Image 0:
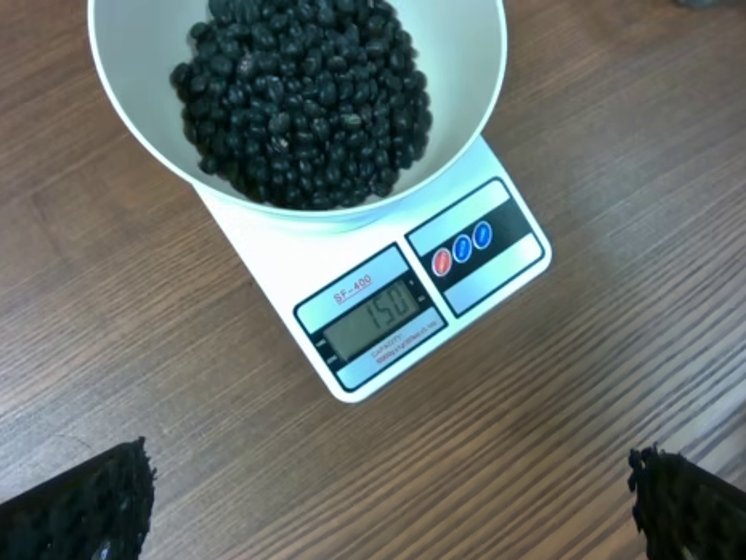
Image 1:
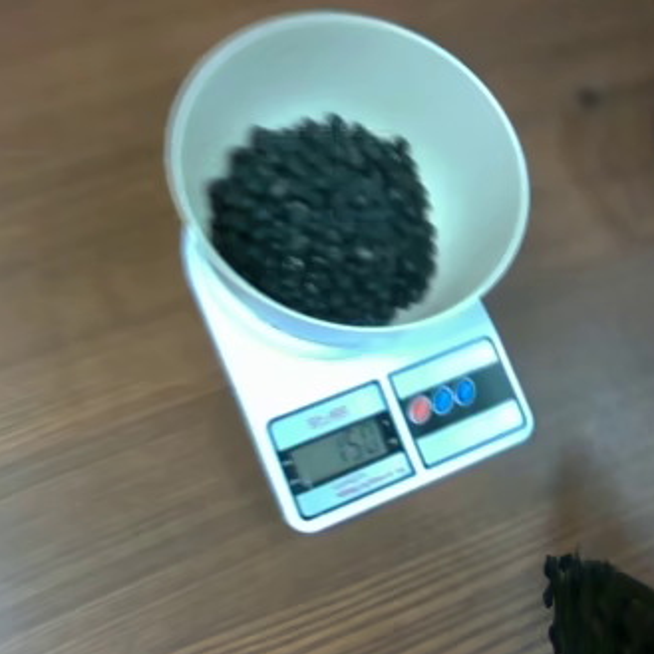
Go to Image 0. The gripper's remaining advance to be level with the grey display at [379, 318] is 0.177 m.
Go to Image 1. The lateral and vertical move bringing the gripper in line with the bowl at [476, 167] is 0.108 m right and 0.014 m up.
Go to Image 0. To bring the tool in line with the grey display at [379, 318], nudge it left.
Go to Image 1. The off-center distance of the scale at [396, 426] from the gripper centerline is 0.069 m right.
